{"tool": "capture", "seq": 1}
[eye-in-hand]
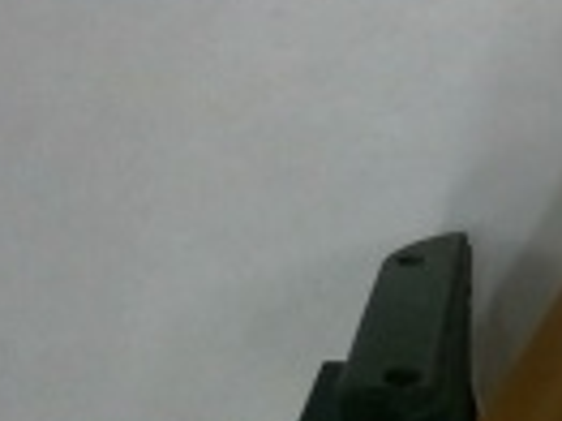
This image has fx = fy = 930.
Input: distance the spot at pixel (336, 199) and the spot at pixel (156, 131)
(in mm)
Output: 21 millimeters.
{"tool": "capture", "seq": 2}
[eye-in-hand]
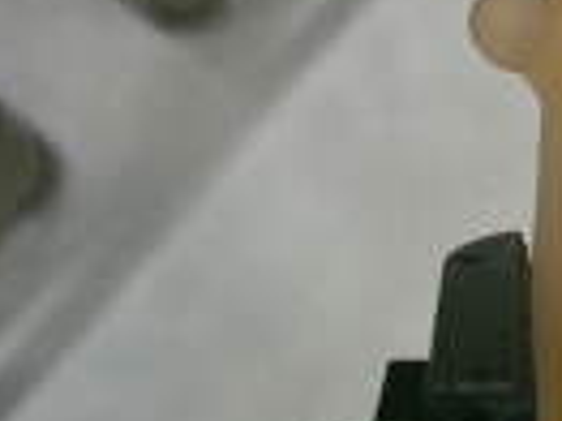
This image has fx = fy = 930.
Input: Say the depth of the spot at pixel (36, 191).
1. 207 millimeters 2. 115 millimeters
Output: 1
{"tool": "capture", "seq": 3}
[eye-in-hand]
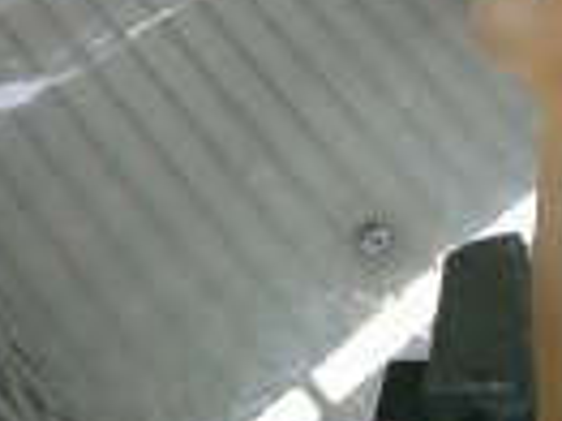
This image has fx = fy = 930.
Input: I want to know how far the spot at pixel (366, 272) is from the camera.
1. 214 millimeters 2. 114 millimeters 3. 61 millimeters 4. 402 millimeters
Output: 1
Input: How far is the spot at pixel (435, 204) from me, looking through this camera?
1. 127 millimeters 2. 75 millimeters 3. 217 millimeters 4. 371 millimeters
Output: 3
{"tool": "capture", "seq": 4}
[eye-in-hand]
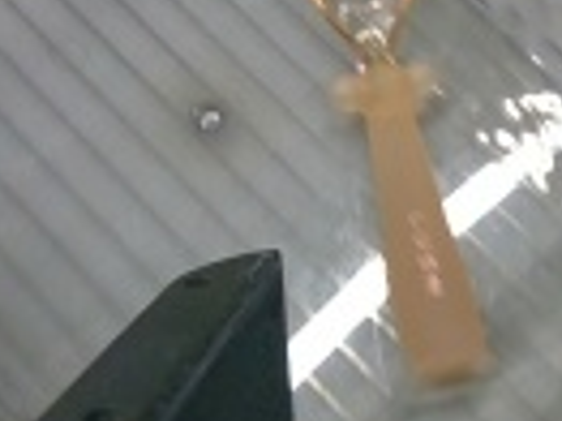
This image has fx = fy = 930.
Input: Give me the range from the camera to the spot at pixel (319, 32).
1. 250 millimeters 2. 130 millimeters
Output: 1
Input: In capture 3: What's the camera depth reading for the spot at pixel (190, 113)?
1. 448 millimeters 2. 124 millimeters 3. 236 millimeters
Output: 3
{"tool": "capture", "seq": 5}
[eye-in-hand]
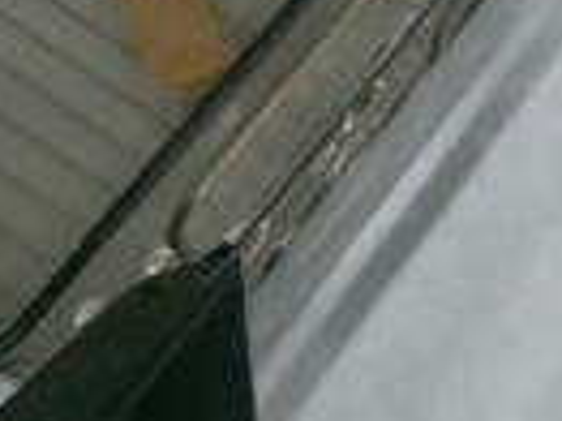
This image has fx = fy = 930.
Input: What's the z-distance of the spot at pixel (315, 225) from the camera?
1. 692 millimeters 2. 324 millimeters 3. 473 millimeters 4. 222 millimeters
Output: 4
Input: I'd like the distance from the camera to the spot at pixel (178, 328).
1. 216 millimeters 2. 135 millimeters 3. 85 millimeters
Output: 3
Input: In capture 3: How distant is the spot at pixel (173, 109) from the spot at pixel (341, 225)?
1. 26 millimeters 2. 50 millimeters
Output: 2
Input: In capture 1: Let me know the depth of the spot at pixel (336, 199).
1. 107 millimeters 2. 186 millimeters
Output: 1
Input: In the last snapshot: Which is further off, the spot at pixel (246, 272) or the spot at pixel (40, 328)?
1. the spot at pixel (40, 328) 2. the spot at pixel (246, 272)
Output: 2
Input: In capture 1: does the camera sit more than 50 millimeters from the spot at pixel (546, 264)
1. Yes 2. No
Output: 1
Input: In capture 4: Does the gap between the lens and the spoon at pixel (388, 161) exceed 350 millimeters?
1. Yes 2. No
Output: 2
